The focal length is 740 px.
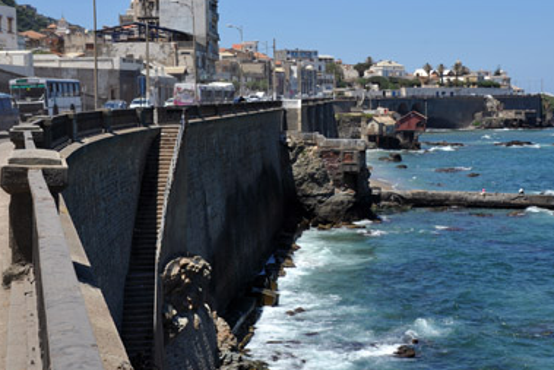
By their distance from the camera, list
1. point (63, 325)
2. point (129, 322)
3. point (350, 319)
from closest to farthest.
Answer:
point (63, 325)
point (129, 322)
point (350, 319)

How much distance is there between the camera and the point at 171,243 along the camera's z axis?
2172 centimetres

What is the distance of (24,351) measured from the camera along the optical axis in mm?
6687

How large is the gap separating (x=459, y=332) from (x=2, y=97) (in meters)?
22.8

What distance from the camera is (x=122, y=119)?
22.9 m

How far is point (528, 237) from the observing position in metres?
43.2

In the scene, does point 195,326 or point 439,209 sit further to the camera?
point 439,209

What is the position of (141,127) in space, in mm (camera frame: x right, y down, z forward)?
(-4242, -1793, 23338)

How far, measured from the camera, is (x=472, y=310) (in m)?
29.3

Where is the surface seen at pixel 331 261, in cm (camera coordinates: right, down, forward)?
(269, 376, 3671)

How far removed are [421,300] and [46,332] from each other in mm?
27536

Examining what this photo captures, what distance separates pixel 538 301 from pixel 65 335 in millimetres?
29505

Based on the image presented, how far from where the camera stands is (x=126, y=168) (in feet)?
67.5

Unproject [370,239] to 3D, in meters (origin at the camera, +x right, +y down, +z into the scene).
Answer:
(5.39, 3.11, 42.40)

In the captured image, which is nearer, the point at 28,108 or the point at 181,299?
the point at 181,299

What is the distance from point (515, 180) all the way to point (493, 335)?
4579 centimetres

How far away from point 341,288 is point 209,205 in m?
7.61

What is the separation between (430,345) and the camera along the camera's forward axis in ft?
82.8

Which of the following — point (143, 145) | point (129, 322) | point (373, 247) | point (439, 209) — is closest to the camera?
point (129, 322)

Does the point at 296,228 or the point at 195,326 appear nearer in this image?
the point at 195,326

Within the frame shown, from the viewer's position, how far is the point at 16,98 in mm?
41408

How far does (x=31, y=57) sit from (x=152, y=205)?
45194 mm

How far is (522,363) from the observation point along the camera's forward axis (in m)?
23.6
